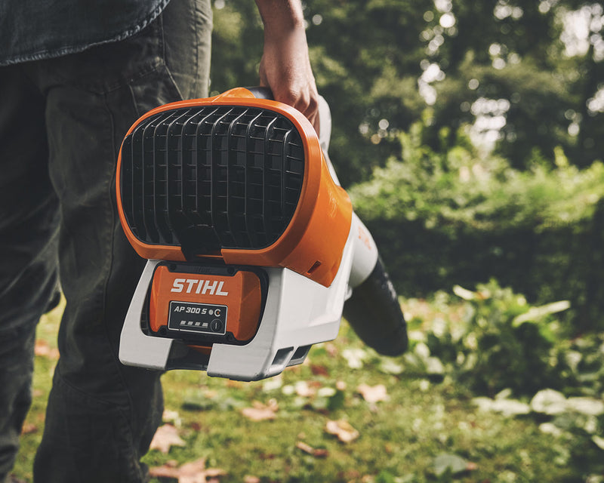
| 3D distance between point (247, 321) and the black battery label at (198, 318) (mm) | 41 |
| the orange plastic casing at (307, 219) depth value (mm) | 643 |
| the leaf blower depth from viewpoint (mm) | 663 |
